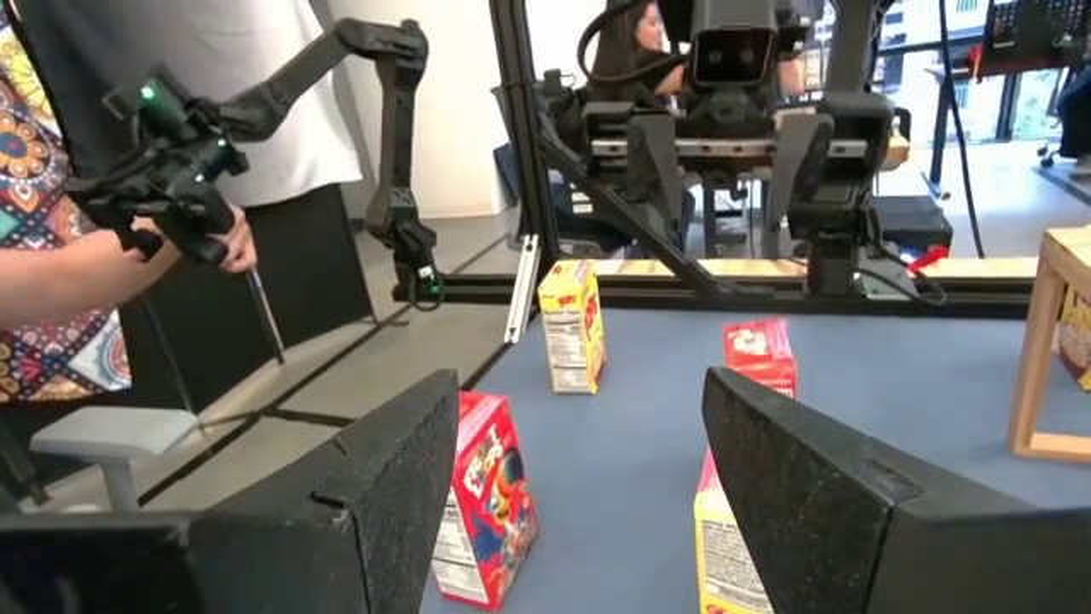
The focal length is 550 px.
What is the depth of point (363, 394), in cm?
237.7
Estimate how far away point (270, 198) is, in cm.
256.5
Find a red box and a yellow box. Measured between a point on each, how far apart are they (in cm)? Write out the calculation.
Red box: at (490, 519), depth ≈ 34.3 cm
Yellow box: at (566, 289), depth ≈ 52.5 cm
Difference in the image plane ≈ 15.8 cm
Depth difference = 52.5 - 34.3 = 18.2 cm
Straight-line distance = sqrt(difference in the image plane^2 + depth difference^2) = sqrt(15.8^2 + 18.2^2) = 24.1 cm
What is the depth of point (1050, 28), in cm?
298.8
